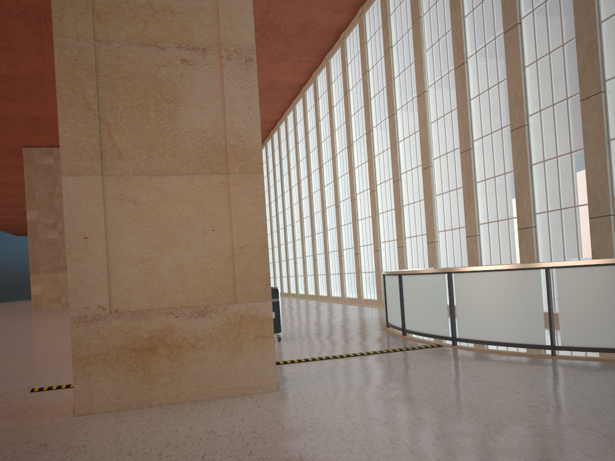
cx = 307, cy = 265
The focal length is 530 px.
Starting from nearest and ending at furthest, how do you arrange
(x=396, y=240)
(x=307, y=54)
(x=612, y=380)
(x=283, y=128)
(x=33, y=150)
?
(x=612, y=380)
(x=396, y=240)
(x=307, y=54)
(x=283, y=128)
(x=33, y=150)

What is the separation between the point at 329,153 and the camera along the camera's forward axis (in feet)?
128

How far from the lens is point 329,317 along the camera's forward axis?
856 inches

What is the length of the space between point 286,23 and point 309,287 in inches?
863

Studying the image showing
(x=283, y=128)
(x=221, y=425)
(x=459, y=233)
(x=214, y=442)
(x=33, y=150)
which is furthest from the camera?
(x=33, y=150)

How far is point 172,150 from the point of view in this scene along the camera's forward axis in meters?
8.28

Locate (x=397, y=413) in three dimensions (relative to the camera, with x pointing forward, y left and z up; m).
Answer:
(6.75, -1.14, -1.89)

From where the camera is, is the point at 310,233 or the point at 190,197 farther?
the point at 310,233

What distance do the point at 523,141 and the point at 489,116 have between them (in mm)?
2517

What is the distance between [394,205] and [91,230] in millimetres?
22198

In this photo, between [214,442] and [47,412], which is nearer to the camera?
[214,442]

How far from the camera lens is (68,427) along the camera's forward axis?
7125 millimetres

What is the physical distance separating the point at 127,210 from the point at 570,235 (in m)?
13.9

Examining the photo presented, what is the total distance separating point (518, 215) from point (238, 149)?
1336 centimetres

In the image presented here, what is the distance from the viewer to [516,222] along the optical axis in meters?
19.1

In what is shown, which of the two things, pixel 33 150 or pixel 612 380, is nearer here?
pixel 612 380

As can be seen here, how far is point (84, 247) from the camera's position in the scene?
787cm

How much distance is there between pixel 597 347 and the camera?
370 inches

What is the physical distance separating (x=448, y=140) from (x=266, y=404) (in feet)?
60.6

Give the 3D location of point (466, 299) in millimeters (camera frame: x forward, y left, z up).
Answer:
(11513, -3441, -735)

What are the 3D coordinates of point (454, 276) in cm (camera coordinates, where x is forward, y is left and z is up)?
(1179, -327, -25)

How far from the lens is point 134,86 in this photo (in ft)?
26.8

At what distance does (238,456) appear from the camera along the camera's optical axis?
5.53 metres
